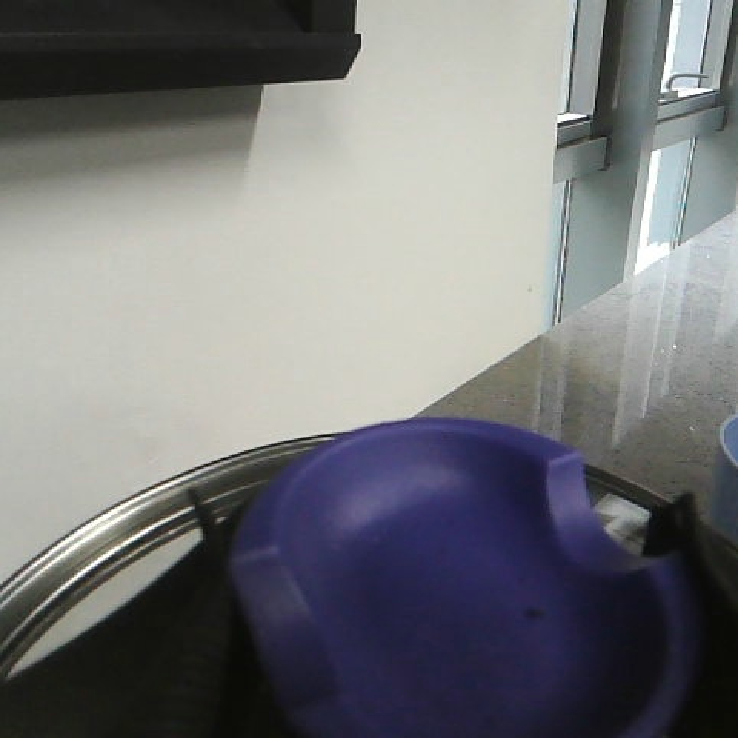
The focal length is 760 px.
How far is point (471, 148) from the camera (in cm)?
64.4
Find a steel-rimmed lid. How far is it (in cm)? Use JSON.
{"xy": [66, 561], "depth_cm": 17.3}
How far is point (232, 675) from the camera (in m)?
0.084
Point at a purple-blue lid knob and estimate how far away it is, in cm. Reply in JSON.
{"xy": [466, 591], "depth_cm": 9.5}
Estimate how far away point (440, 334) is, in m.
0.684
